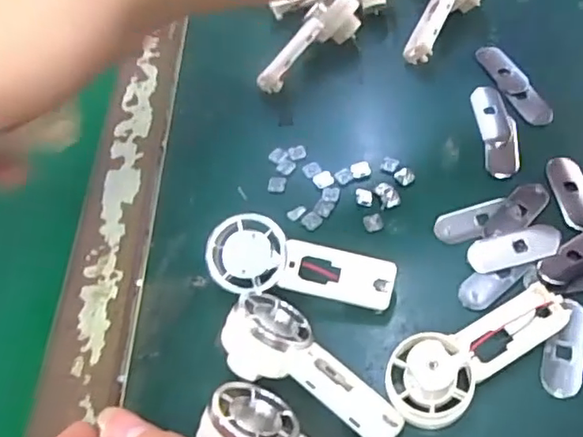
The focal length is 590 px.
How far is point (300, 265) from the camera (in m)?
0.294
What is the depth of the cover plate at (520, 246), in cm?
32.0
